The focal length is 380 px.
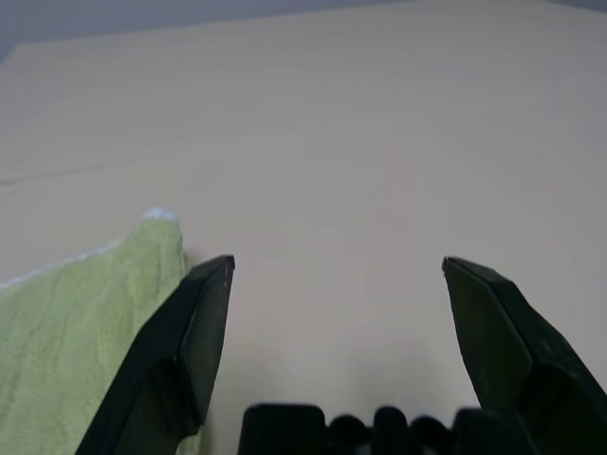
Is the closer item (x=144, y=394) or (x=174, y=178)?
(x=144, y=394)

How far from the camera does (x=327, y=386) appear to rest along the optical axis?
193mm

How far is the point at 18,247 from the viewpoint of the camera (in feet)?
0.931

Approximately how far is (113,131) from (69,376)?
317mm

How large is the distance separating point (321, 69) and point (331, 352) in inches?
15.84

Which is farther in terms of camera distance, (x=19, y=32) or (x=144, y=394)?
(x=19, y=32)

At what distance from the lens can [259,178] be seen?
32.7 centimetres

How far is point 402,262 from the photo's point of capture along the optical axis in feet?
0.812

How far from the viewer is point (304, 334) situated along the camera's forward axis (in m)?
0.215

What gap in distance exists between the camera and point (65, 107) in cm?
47.0

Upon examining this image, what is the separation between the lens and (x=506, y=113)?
14.79 inches

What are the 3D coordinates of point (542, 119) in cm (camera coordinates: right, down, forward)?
(23.6, -11.0, 36.3)

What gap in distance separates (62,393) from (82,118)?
1.251 ft

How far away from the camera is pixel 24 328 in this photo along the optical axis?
18.4cm

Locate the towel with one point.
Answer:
[76, 341]

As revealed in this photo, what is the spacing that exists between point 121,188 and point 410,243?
0.251 m

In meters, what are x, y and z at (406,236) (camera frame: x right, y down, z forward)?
(0.073, 0.004, 0.264)

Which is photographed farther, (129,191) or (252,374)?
(129,191)
